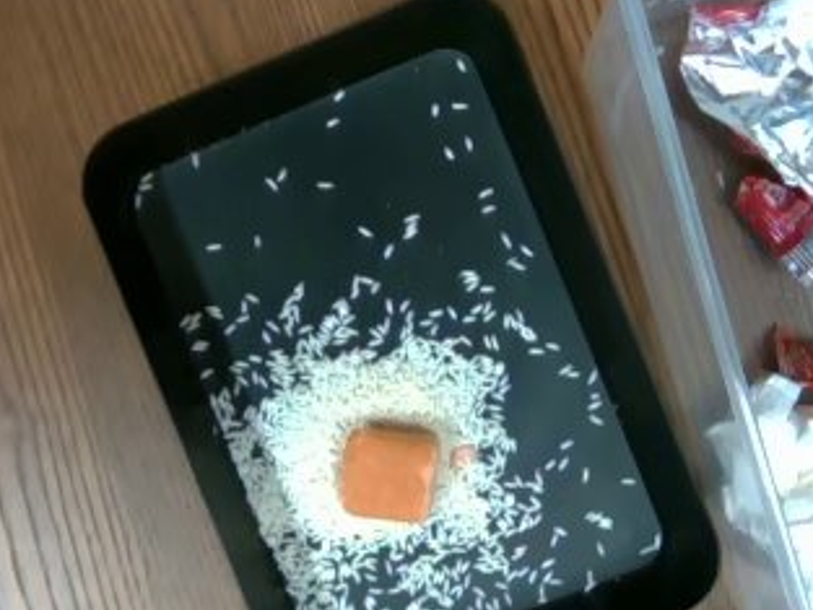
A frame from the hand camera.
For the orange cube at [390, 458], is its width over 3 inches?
No.

